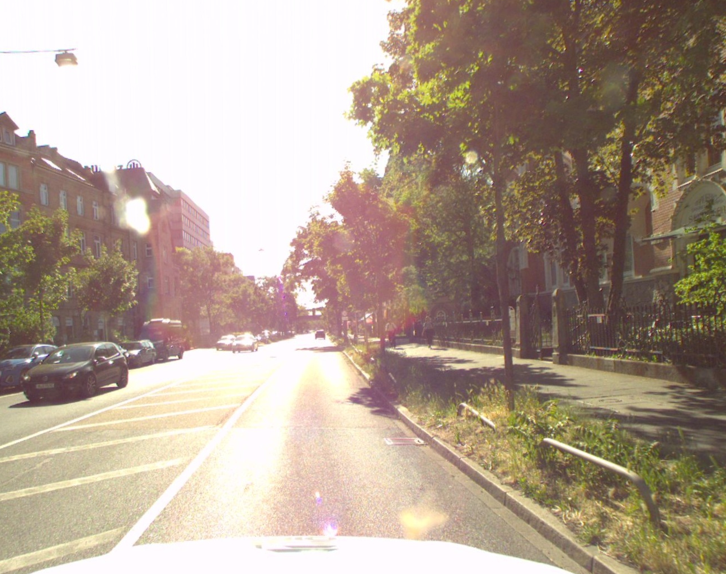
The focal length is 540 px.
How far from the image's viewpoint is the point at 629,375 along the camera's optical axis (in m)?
11.7

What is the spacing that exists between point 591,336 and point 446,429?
777cm

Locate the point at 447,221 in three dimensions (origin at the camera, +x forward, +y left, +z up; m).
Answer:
(35.12, -4.91, 3.91)

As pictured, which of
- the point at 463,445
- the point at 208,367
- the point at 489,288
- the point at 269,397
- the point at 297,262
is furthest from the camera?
the point at 297,262

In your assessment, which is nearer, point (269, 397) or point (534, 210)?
point (269, 397)

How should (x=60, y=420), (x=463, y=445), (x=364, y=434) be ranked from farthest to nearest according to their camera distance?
1. (x=60, y=420)
2. (x=364, y=434)
3. (x=463, y=445)

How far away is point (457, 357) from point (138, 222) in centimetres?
4914

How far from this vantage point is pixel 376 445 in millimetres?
7442

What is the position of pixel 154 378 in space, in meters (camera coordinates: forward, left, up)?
(18.79, 7.72, -3.30)

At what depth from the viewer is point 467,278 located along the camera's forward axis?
37.0m

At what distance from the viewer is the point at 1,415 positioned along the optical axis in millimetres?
10517

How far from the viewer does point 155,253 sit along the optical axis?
58.5m

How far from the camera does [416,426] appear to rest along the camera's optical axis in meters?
8.47

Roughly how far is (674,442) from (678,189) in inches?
580

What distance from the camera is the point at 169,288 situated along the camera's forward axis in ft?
203

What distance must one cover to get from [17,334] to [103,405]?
20069 mm

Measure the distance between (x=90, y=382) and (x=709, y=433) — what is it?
13349 millimetres

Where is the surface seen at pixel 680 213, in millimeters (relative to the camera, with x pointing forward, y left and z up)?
(18211, -9340, 2085)

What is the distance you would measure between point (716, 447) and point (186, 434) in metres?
6.50

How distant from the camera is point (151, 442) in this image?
7.32 m

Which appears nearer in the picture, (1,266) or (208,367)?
(1,266)

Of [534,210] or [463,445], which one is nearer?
[463,445]

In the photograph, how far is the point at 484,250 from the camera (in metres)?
41.6
